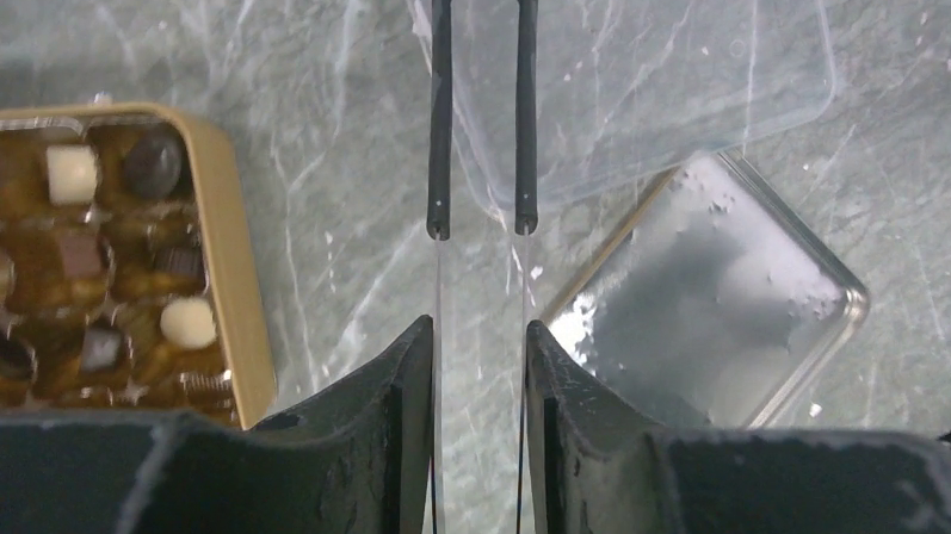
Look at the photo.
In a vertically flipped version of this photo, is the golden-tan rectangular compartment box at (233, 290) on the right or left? left
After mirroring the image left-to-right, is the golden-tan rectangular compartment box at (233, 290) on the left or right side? right
